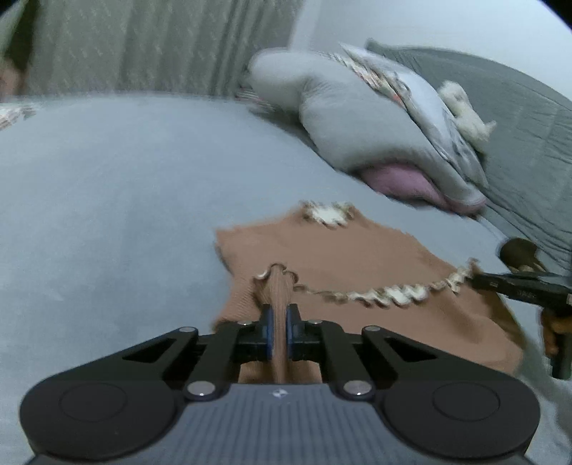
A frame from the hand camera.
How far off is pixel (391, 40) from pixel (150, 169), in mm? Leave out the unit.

1681

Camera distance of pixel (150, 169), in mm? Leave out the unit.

368

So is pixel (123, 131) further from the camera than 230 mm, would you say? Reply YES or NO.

YES

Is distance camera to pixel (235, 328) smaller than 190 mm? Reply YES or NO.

YES

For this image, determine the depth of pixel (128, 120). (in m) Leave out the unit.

0.569

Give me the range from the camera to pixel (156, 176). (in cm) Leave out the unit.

35.0

